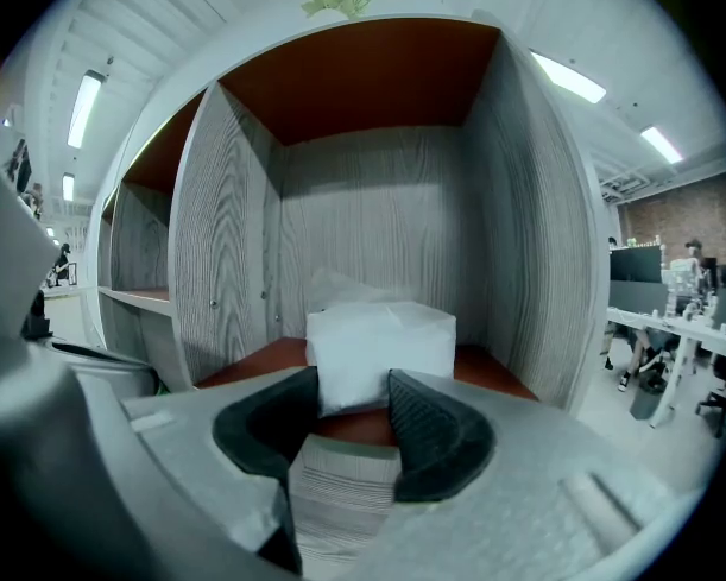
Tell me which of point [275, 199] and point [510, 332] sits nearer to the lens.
Of point [275, 199] and point [510, 332], the shallower in depth is point [510, 332].
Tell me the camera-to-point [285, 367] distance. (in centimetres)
From where the picture was taken, point [285, 367] is about 14.6 centimeters away.
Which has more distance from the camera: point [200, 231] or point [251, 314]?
Comparing how far point [251, 314] and point [200, 231] are from the camera, the farther is point [251, 314].
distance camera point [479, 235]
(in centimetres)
Point [479, 235] lies at roughly 16.9 centimeters from the camera.
